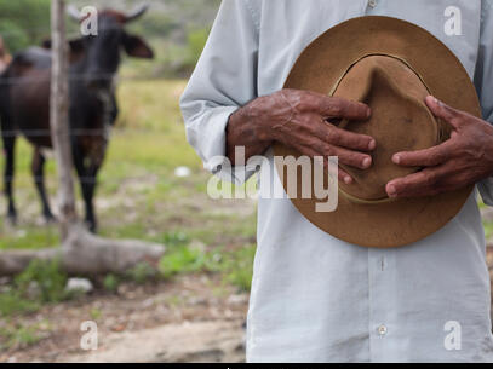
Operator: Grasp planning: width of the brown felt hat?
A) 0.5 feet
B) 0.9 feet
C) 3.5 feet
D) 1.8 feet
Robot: B) 0.9 feet
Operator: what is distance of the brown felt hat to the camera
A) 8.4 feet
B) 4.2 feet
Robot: B) 4.2 feet
